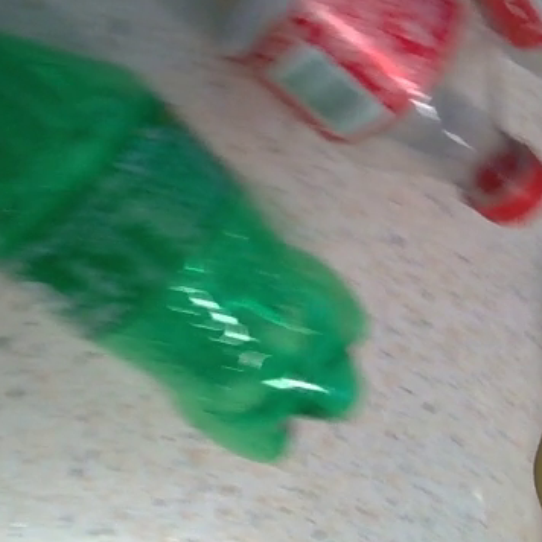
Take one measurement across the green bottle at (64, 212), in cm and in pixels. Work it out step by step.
True size ≈ 5.3 cm
Opposite edges: (6, 271), (169, 108)
Size in pixels = √((169 - 6)² + (271 - 108)²) = 231 px
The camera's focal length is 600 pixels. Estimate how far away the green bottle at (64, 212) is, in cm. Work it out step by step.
Distance from the camera = focal length · true size / size in pixels = 600 · 5.3 / 231 = 13.8 cm
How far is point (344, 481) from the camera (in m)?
0.232
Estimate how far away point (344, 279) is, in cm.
23.2
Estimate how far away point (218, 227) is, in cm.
14.2
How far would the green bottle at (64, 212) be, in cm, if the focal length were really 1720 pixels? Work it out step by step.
Distance from the camera = focal length · true size / size in pixels = 1720 · 5.3 / 231 = 39.5 cm
